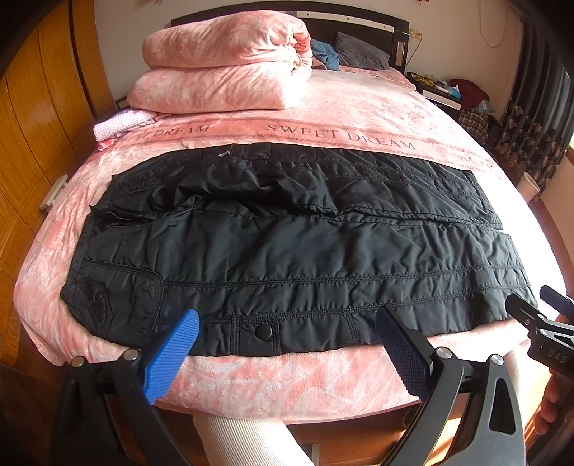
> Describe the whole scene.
A black jacket-like garment is spread out across a bed with a pink cover, and a thick pink duvet is folded up near the headboard. Wooden panels stand on the left, while a small dark nightstand with items on it and a dark curtain are on the right. Black gripper parts with blue pads show at the bottom, and part of a person's hand is at the right edge.
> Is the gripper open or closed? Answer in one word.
Open
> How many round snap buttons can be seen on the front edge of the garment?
There is one round snap button.
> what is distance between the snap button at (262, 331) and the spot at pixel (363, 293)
Taking depth into account, the snap button at (262, 331) and the spot at pixel (363, 293) are 13.4 cm apart.
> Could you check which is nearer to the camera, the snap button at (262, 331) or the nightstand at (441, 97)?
In the comparison between the snap button at (262, 331) and the nightstand at (441, 97), the closer to the camera is the snap button.
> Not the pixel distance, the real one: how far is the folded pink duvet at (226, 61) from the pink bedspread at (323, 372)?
Measured in 3D, the distance from the folded pink duvet at (226, 61) to the pink bedspread at (323, 372) is 78.9 cm.
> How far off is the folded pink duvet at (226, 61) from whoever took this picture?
From the lens, the folded pink duvet at (226, 61) is about 48.4 cm away.
